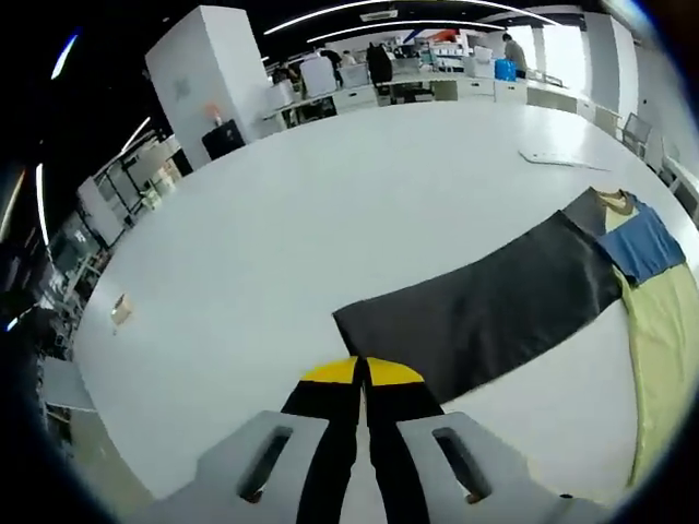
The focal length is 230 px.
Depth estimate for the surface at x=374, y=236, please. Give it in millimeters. 276mm
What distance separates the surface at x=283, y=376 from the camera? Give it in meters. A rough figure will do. 0.18m
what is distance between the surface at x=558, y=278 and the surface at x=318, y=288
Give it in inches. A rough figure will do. 10in
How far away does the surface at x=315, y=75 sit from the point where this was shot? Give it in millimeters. 1634mm
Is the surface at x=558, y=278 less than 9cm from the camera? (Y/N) N
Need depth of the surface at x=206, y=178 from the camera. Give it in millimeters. 750mm
